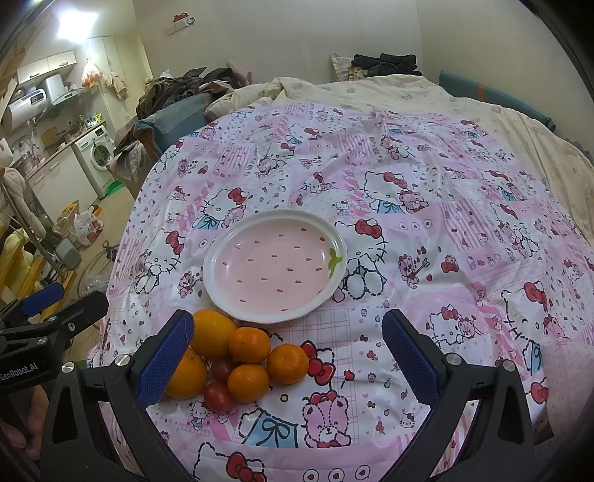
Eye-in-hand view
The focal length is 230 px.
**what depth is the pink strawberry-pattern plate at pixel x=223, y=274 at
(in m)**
Seen from the camera, the pink strawberry-pattern plate at pixel x=223, y=274 lies at a depth of 0.320 m.

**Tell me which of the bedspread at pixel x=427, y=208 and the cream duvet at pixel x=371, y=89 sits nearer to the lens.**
Looking at the bedspread at pixel x=427, y=208 and the cream duvet at pixel x=371, y=89, the camera sits closer to the bedspread.

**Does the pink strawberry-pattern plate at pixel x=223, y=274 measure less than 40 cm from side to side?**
yep

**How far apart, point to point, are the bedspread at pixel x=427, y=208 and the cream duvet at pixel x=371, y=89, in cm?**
The vector from the bedspread at pixel x=427, y=208 to the cream duvet at pixel x=371, y=89 has a length of 102.0 cm.

